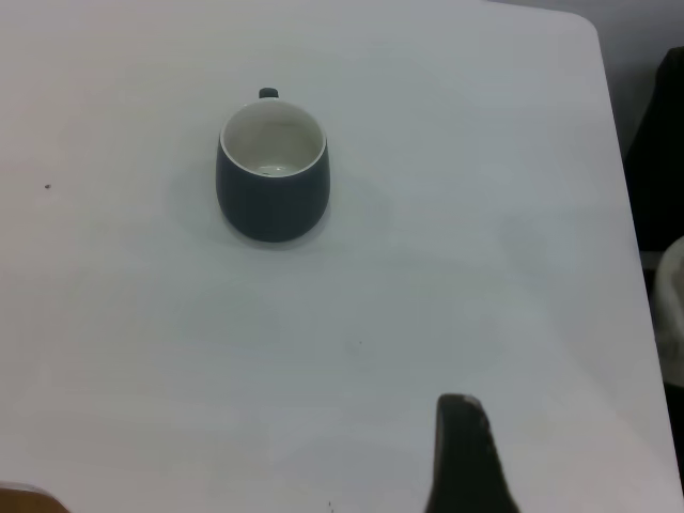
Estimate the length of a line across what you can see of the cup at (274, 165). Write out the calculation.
True size ≈ 8.8 cm
Opposite edges: (216, 165), (328, 165)
Size in the image = 328 - 216 = 112 px
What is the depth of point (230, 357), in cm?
48.8
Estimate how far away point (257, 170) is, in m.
0.575
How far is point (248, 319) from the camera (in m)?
0.505
